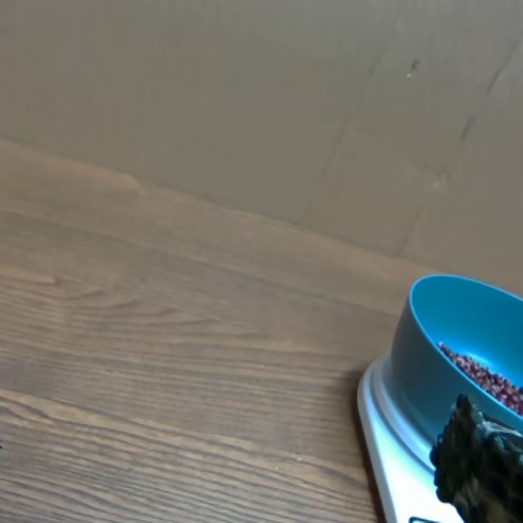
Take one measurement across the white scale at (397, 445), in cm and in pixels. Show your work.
Real span ~ 3.8 cm
Edge pixels: (370, 460), (425, 438)
Apparent span = sqrt((425 - 370)**2 + (460 - 438)**2) = 59 px
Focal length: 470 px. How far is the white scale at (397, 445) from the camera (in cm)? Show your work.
Depth = focal length * real span / apparent span = 470 * 3.8 / 59 = 30.3 cm
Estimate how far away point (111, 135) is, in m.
0.585
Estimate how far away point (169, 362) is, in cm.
34.4
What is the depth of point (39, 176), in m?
0.523
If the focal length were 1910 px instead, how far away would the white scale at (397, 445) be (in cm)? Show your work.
Depth = focal length * real span / apparent span = 1910 * 3.8 / 59 = 123.0 cm
